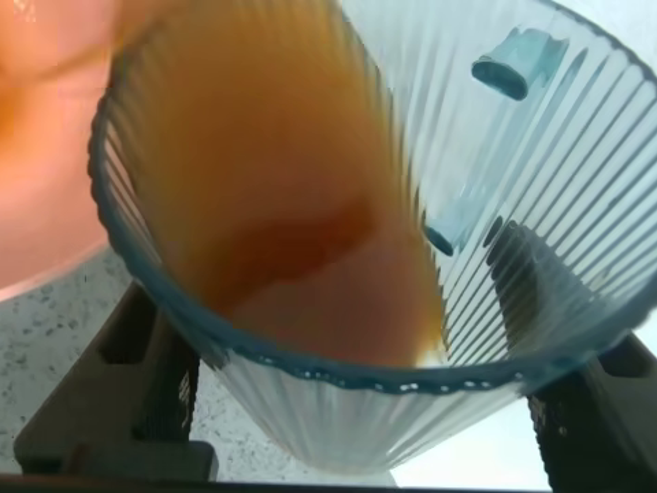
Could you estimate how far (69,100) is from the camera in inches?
5.45

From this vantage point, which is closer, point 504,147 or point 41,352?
point 504,147

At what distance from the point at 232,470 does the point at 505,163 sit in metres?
0.253

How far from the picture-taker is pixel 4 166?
130mm

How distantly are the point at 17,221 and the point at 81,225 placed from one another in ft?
0.054

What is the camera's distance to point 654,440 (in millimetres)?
67

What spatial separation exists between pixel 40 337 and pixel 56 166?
8.8cm

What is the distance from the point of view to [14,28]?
13.2cm

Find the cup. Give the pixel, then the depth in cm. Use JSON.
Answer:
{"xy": [539, 206], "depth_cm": 11.4}

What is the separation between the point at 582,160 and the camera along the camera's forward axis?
4.07 inches

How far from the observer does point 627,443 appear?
6.8 cm

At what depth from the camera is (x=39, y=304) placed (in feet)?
0.588

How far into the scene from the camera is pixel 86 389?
0.071 meters

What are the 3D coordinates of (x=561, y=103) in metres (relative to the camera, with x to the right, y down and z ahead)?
(0.056, -0.034, 0.107)

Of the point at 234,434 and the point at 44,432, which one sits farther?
the point at 234,434

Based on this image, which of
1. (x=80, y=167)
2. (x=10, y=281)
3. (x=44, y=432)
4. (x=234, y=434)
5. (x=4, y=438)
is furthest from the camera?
(x=234, y=434)

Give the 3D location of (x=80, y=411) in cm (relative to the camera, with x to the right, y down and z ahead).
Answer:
(-3.8, 2.6, 6.7)

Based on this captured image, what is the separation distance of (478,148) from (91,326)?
0.582ft
